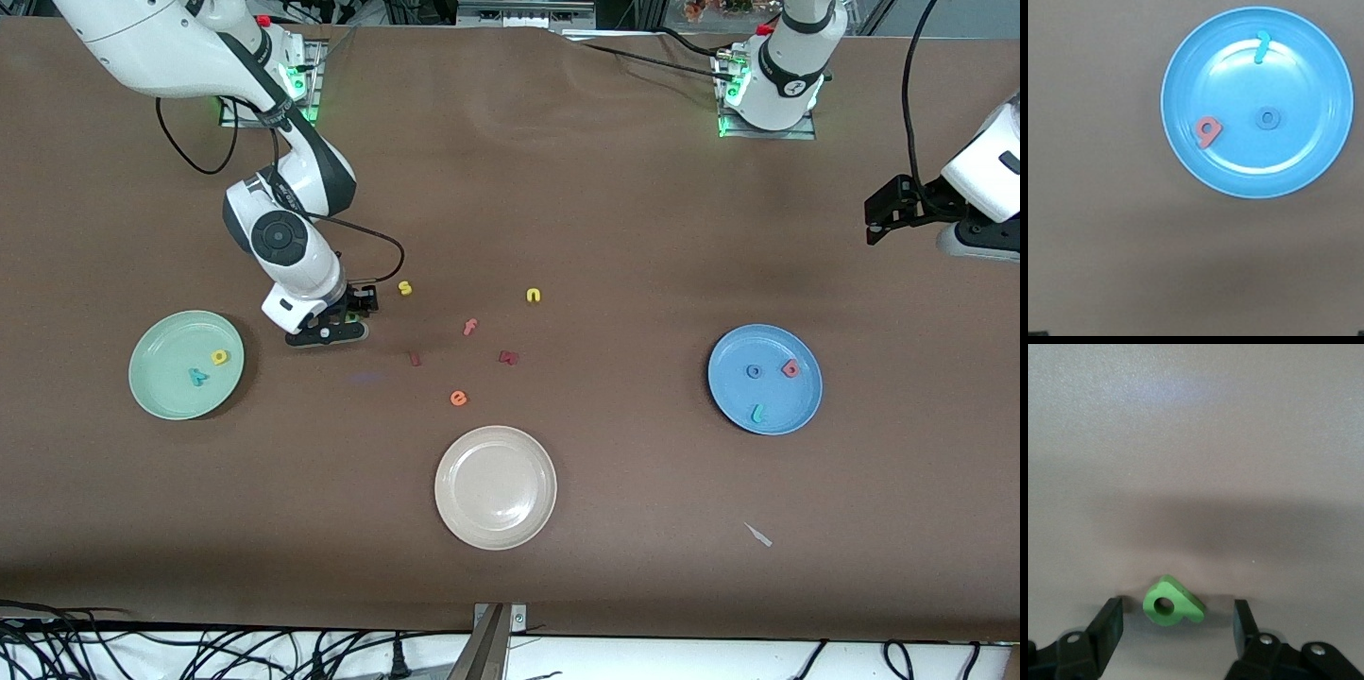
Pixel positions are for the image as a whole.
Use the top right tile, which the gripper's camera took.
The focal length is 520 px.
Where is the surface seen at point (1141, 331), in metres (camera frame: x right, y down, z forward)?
(-0.062, 0.187, 0.609)

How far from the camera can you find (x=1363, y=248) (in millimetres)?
565

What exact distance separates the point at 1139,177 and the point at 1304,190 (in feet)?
0.594

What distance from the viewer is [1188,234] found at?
0.584 meters

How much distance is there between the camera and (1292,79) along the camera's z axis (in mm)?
537

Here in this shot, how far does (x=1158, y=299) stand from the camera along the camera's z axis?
600 mm

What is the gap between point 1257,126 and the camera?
549mm

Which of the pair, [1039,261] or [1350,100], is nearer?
[1350,100]

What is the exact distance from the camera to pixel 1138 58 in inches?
21.96

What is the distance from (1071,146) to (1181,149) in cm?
12.5

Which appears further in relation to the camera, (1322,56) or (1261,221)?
(1261,221)

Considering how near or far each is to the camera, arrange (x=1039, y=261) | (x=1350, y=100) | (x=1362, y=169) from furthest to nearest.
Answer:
(x=1039, y=261) > (x=1362, y=169) > (x=1350, y=100)

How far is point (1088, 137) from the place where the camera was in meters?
0.578

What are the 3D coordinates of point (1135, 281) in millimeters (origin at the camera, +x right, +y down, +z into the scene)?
(-67, 128, 599)

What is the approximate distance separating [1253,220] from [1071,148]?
0.706ft

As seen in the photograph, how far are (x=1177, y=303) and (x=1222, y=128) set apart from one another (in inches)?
8.11

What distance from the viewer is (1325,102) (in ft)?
1.749

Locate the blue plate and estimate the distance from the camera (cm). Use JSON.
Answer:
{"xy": [1193, 62], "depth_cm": 54.1}
